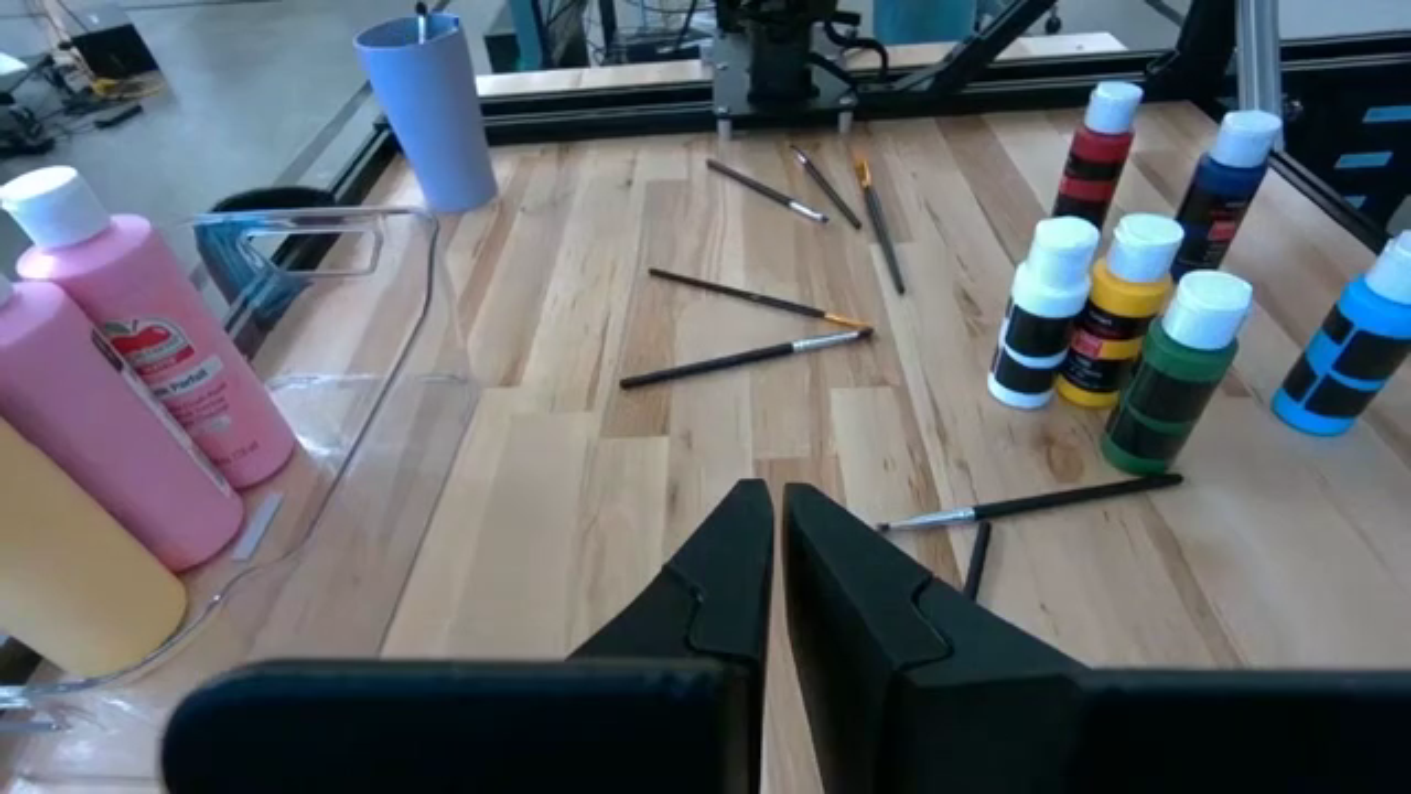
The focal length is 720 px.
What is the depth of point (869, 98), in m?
0.630
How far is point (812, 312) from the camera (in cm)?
44.6
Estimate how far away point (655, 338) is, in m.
0.443
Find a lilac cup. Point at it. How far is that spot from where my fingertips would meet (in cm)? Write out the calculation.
Where the fingertips would meet: pixel (776, 528), depth ≈ 11.0 cm
Lilac cup: pixel (431, 100), depth ≈ 51.4 cm
Forward = object depth - fingertip depth = 51.4 - 11.0 = 40.4 cm
Right of the fingertips ≈ -21.3 cm
Down from the fingertips ≈ -23.8 cm
Distance = sqrt(forward^2 + right^2 + down^2) = sqrt(40.4^2 + (-21.3)^2 + (-23.8)^2) = 51.5 cm
